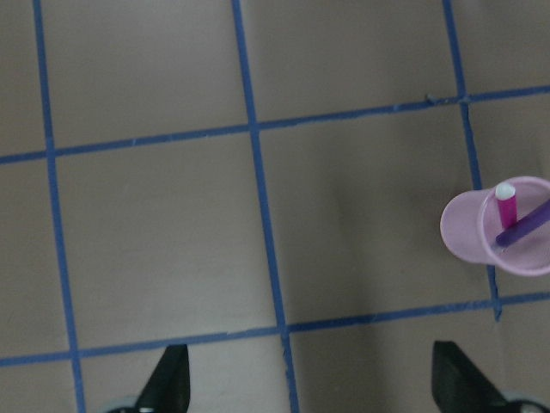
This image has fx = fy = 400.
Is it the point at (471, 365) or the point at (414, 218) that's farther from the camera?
The point at (414, 218)
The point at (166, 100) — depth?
18.9 inches
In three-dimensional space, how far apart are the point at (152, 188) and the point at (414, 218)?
12.6 inches
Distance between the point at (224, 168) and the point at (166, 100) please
4.2 inches
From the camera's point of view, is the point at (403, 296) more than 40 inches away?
No
